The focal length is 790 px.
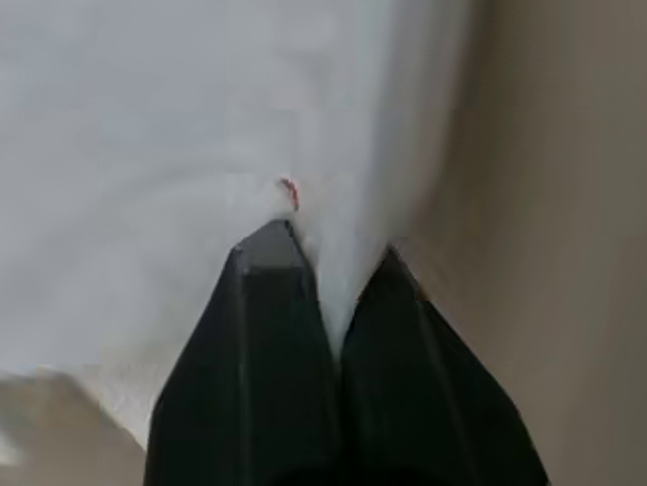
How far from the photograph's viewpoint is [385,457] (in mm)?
63

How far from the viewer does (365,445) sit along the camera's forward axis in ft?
0.210

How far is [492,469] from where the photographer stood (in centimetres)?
6.5

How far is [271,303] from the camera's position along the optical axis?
7.1 centimetres

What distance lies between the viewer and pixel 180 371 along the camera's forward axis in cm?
6.7

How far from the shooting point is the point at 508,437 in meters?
0.067

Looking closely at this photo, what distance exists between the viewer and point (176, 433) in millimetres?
63
